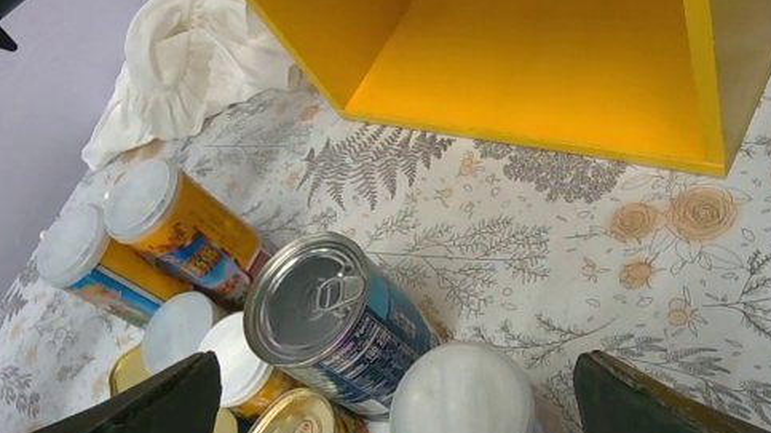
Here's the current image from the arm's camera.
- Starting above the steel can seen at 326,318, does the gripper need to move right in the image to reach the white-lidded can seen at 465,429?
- Yes
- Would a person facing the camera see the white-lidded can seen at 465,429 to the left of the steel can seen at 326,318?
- Yes
